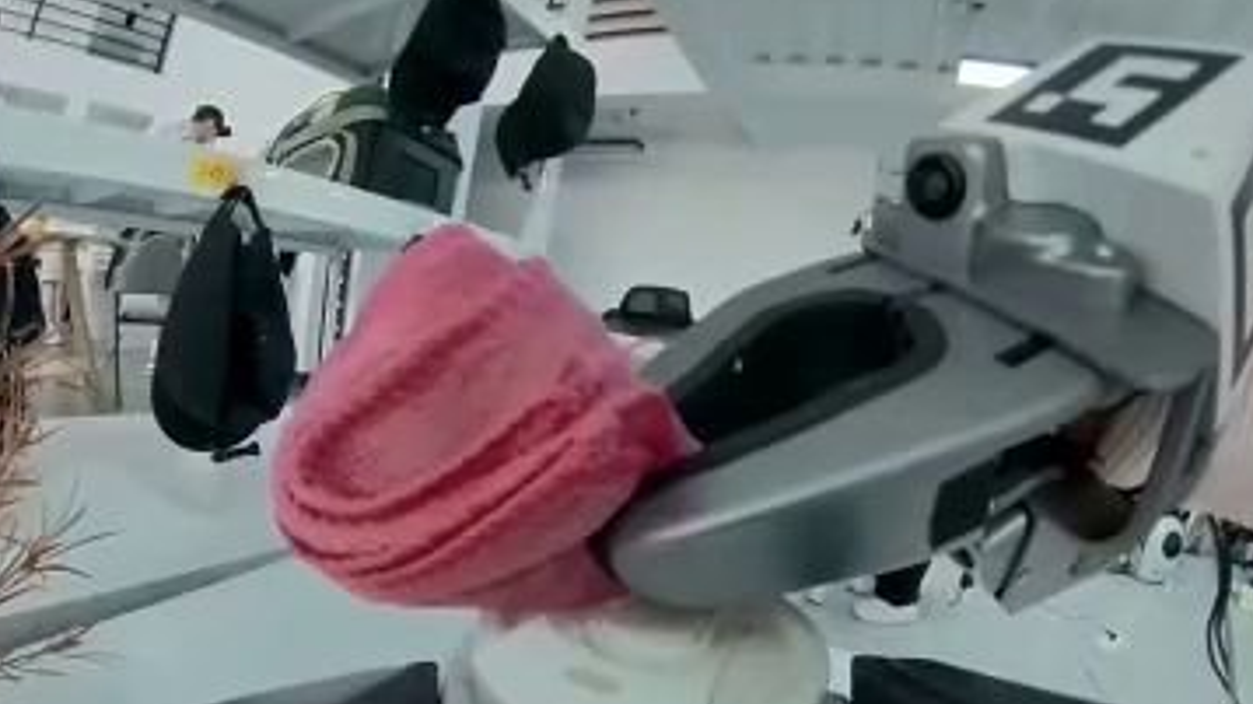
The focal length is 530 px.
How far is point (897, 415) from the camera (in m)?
0.108
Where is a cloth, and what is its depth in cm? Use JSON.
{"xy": [456, 457], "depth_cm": 9.7}
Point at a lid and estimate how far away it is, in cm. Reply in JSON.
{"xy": [635, 702], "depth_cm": 7.9}
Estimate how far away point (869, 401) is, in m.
0.113
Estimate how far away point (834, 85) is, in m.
2.956
